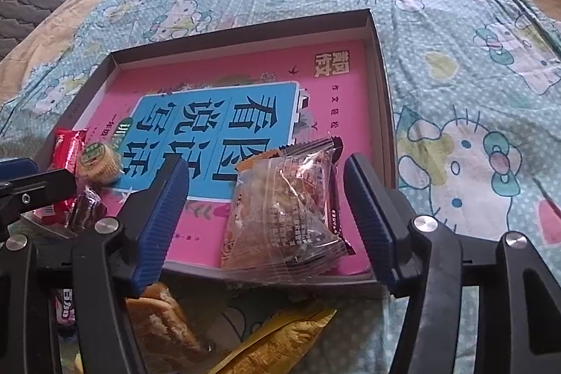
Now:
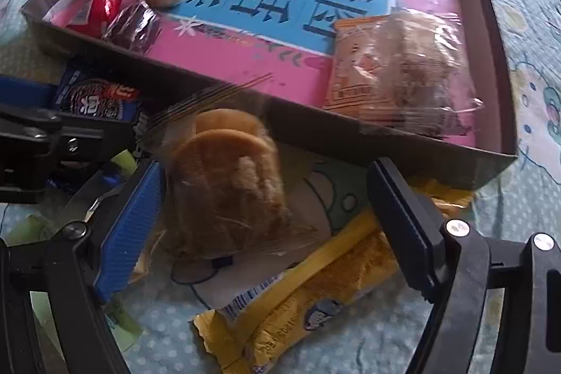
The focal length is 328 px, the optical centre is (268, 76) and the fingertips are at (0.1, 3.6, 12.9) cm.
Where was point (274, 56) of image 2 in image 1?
[190, 213]
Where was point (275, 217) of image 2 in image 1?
[191, 350]
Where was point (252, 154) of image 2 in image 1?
[157, 312]
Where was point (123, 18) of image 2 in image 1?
[74, 209]
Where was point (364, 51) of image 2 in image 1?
[244, 202]
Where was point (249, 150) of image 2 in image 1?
[154, 310]
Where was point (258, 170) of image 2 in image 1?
[164, 322]
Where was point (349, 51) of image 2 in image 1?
[236, 202]
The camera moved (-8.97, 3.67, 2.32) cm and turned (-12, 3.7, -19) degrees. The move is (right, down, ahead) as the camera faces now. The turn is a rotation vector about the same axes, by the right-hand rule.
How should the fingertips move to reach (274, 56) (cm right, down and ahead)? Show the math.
In image 1: (190, 213)
Lens distortion: too large to triangulate
Depth ≈ 18.8 cm
Right of the camera = (x − centre x) × depth ÷ focal length = (274 − 268) × 18.8 ÷ 328 = 0.3 cm
Down from the camera = (y − centre y) × depth ÷ focal length = (56 − 76) × 18.8 ÷ 328 = -1.1 cm
From the fingertips = (right, down, depth) − fingertips = (0.3, -1.1, 18.8) − (0.1, 3.6, 12.9) = (0.2, -4.7, 5.9) cm
Would the fingertips close on that exact spot? no
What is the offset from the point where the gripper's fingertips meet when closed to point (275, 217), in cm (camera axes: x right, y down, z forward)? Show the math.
In image 1: (191, 350)
Lens distortion: too large to triangulate
Depth ≈ 11.4 cm
Right of the camera ≈ 0.3 cm
Down from the camera ≈ 5.2 cm
From the fingertips = (right, down, depth) − fingertips = (0.3, 5.2, 11.4) − (0.1, 3.6, 12.9) = (0.2, 1.6, -1.5) cm
Would the fingertips close on that exact spot? maybe
